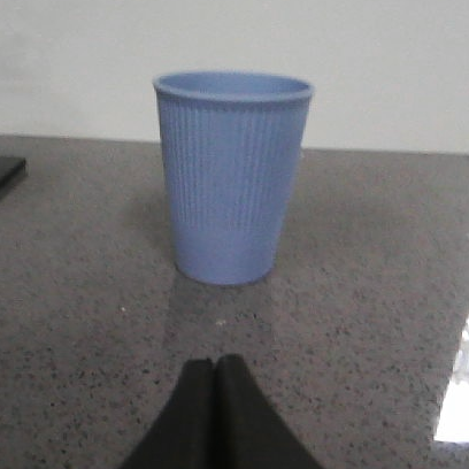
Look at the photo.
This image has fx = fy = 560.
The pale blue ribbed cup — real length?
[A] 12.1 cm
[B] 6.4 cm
A
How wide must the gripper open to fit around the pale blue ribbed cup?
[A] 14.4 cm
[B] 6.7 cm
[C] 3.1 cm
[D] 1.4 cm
B
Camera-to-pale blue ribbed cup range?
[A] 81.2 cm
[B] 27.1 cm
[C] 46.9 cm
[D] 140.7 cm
B
